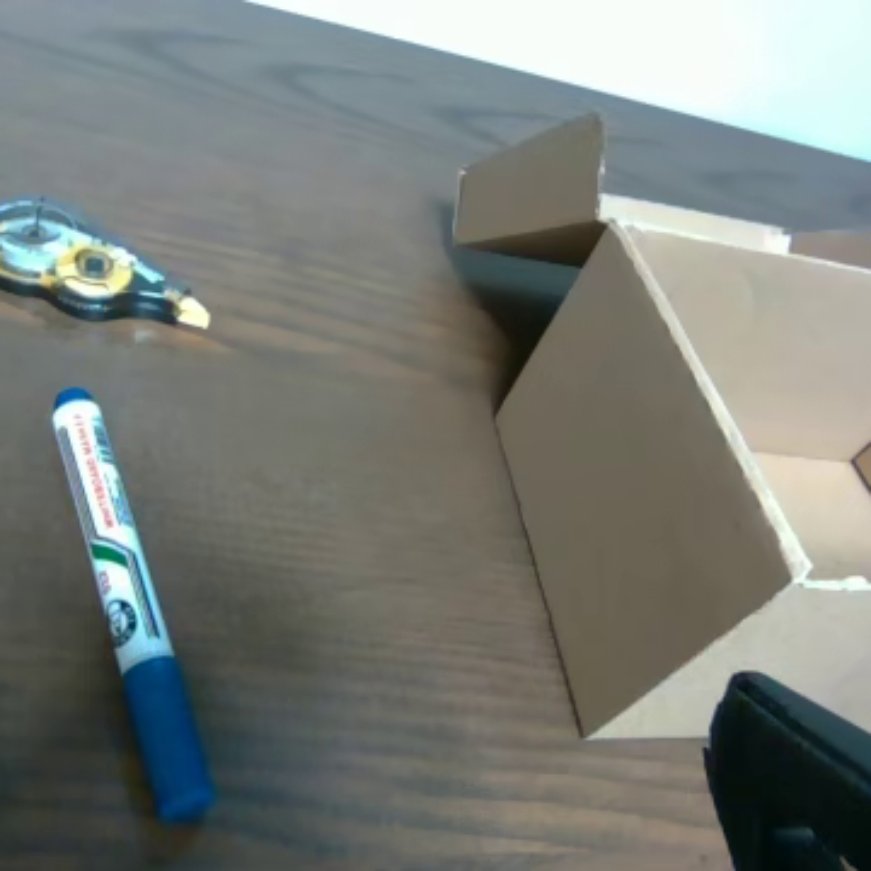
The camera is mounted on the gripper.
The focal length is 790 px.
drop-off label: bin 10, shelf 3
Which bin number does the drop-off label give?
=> The drop-off label gives bin 10.
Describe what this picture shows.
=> A whiteboard marker, a correction tape dispenser and an open cardboard box sit on a dark wood-grain surface, with part of a black gripper at the lower right.
Given the gripper's current pointing direction, how far ahead of the fingertips is the box @ column 652, row 533 in centimetres? Format: JSON
=> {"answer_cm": 11.3}
5.3 centimetres forward along the gripper axis — would that still leave it short of the blue marker @ column 124, row 608? Format: JSON
=> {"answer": true}
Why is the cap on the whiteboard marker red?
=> It's blue, not red.
